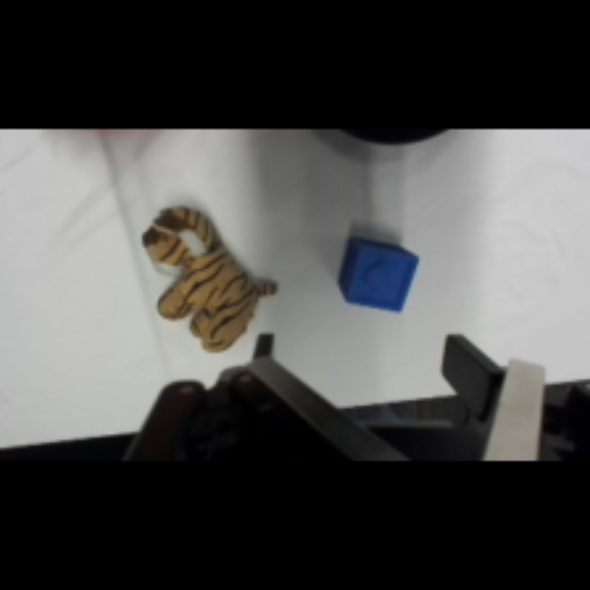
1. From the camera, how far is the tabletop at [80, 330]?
350 mm
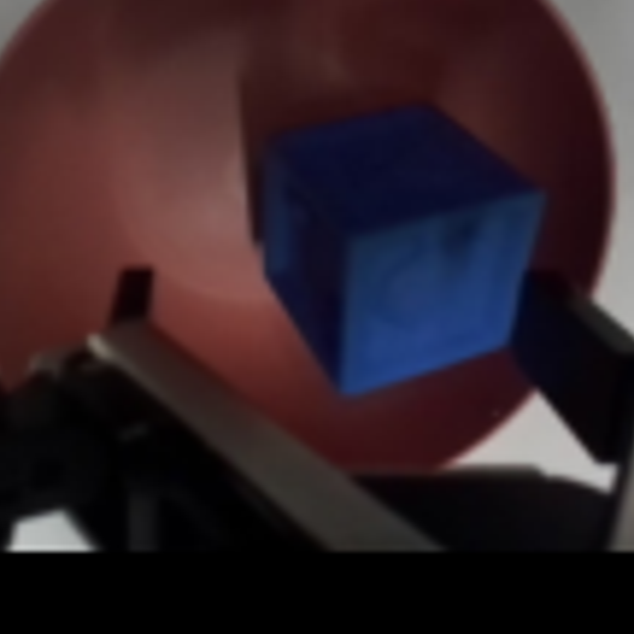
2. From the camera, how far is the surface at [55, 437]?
102 mm
